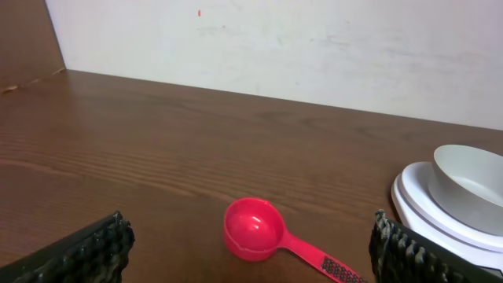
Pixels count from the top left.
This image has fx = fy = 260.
1. Should the camera pan right to bring the bowl at pixel 457,169 to the centre of the shot?
Options: no | yes
yes
2. Moving the bowl at pixel 457,169 which way, right or left, would make it less off-centre in the picture?
Options: right | left
left
3. If the photo were rotated 180 degrees, which side would the scale at pixel 477,246 end up on, right or left?
Options: right | left
left
